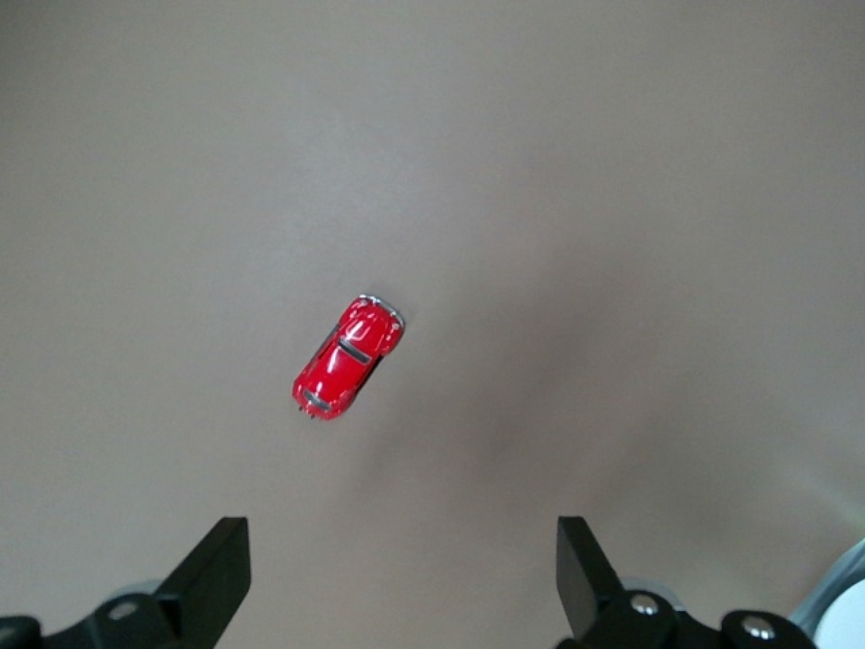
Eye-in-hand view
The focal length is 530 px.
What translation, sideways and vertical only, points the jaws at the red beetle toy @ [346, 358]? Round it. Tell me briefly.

Slide 6 cm to the left and 2 cm up.

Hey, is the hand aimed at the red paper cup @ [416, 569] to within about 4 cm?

I don't see any red paper cup in this image.

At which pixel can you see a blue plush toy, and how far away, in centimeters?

I can't tell, because I don't see any blue plush toy.

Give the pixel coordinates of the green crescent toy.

This image doesn't seem to have a green crescent toy in it.

